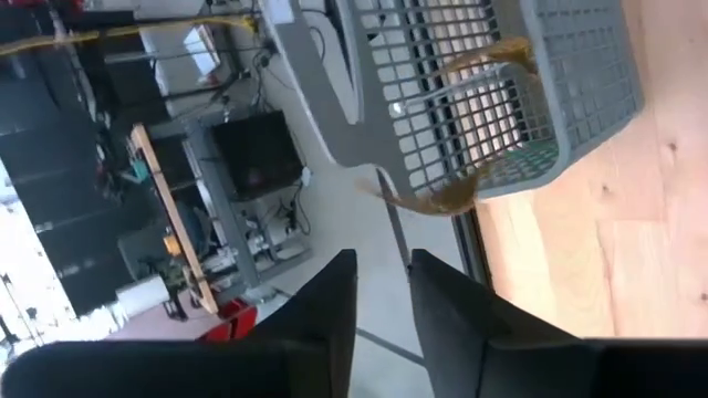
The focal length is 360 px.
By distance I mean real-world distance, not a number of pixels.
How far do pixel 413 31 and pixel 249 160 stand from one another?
2099 millimetres

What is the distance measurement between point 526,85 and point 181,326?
3.050 metres

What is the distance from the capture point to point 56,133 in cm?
219.3

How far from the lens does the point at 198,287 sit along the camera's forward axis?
7.354 ft

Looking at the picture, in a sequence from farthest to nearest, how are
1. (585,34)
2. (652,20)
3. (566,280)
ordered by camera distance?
(566,280), (652,20), (585,34)

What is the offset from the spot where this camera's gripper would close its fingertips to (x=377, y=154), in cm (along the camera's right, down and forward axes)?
(0.2, -4.7, 10.1)

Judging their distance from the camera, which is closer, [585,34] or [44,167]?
[585,34]

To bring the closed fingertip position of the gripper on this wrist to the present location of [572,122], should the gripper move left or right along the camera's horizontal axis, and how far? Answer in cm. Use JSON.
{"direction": "right", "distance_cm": 9.3}

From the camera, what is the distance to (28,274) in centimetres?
223.7

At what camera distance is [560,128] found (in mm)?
166

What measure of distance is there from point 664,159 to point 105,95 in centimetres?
280.6

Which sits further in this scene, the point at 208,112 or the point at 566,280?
the point at 208,112

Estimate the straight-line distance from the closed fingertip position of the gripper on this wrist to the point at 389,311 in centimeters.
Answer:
215.2

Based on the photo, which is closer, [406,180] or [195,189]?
[406,180]

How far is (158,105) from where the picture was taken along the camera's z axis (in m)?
2.475

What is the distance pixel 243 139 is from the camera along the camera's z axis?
220.5 centimetres

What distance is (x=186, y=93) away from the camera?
2.588 meters

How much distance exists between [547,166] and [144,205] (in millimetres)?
2811

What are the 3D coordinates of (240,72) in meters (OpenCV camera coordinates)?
(-0.826, -0.924, 2.531)

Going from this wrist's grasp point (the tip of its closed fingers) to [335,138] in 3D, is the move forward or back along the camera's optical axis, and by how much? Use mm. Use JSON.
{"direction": "forward", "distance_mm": 88}

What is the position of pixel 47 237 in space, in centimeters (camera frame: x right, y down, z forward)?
(-196.3, 21.9, 224.1)

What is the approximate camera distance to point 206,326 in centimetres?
315.6

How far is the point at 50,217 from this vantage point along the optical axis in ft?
7.301

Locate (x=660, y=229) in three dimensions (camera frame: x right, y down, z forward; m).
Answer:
(0.222, 0.020, 0.258)

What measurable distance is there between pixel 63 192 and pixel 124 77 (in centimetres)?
83.8

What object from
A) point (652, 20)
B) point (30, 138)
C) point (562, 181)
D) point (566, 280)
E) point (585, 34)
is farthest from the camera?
point (30, 138)

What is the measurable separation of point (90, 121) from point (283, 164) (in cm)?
127.0
